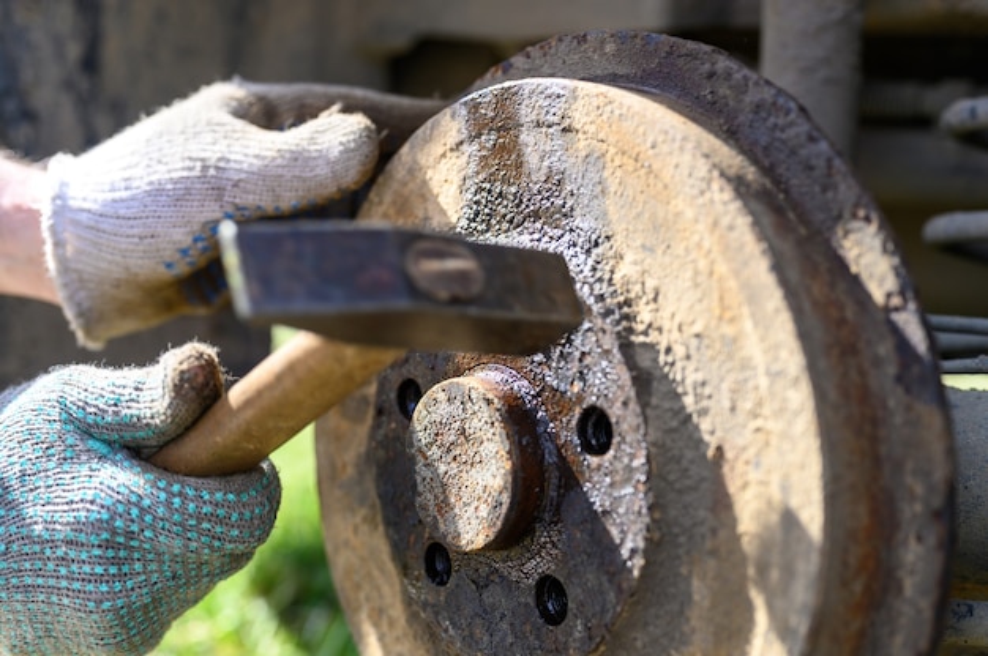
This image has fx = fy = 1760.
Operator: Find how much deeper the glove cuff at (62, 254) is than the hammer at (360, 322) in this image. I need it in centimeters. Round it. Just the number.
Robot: 20
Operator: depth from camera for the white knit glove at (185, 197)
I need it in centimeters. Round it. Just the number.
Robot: 72
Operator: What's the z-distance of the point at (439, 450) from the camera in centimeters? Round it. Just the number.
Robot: 65
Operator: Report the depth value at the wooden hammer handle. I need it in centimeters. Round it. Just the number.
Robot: 62
